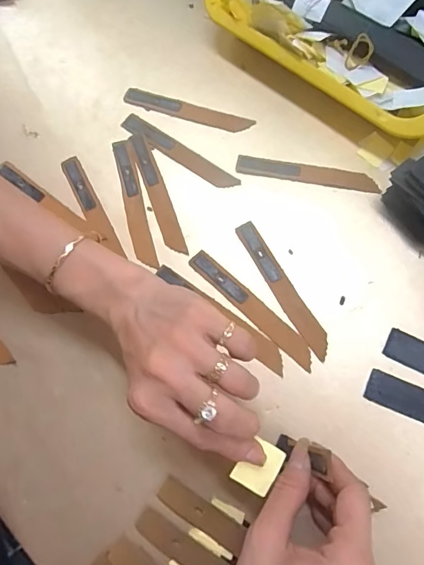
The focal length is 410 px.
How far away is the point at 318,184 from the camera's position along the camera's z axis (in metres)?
0.35

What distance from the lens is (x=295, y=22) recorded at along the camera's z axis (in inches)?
13.62

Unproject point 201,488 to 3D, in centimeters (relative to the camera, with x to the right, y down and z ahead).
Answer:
(-0.6, 14.1, 30.1)

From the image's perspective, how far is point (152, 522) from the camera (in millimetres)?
298

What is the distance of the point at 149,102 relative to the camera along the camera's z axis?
38.7cm

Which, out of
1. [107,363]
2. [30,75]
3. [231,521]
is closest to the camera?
[231,521]

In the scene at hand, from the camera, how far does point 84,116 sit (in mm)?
395

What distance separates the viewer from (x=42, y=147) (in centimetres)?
39.0

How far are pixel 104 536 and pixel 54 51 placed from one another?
0.43 m

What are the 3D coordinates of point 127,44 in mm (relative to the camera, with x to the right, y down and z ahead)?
(-86, -245, 409)

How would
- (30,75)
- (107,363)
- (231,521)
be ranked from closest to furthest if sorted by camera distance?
1. (231,521)
2. (107,363)
3. (30,75)

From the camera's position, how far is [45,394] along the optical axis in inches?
13.05

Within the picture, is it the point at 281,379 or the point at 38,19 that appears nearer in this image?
the point at 281,379

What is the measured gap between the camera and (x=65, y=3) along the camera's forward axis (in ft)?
1.43

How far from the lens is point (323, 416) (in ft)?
0.99

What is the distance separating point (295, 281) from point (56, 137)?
0.852 ft

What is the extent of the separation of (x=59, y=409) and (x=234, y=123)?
280mm

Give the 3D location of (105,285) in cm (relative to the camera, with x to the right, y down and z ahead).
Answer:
(-6.9, 0.1, 28.2)

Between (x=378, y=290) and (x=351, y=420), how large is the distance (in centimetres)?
10.0

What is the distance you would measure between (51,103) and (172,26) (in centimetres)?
14.6

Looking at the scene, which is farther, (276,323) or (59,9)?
(59,9)

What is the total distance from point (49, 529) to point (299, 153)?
34.3cm
